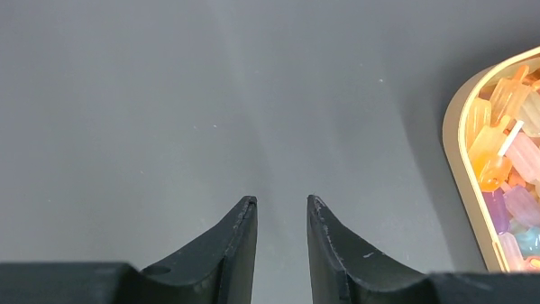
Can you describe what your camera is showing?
Your two dark gripper fingers are above a plain grey surface, with part of a pale yellow container of colourful translucent pieces at the right edge.
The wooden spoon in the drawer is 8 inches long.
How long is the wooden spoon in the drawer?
8 inches.
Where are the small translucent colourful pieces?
They are inside the pale yellow container with the curved rim.
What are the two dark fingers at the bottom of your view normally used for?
Gripping and picking up objects.
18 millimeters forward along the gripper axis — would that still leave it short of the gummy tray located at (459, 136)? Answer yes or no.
yes
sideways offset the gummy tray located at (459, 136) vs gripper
I'd say 87 millimeters right.
